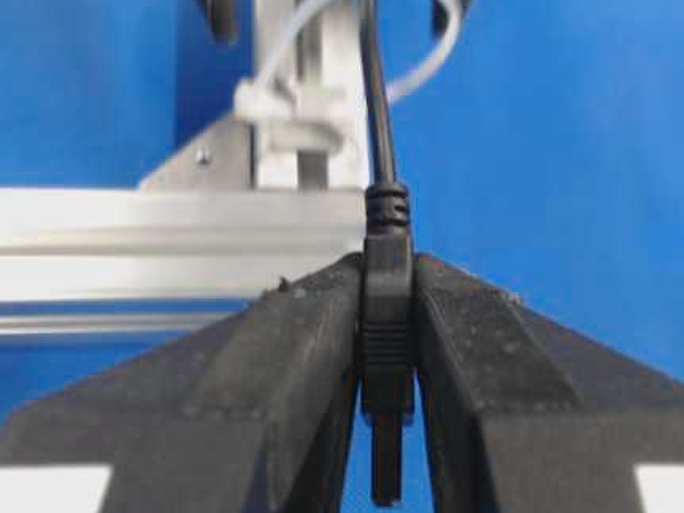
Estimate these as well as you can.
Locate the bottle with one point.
I can't find the bottle in this picture.
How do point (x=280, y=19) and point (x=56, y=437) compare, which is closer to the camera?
Point (x=56, y=437).
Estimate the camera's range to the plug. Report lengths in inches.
5.7in.
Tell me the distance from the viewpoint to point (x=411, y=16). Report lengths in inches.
12.8in.
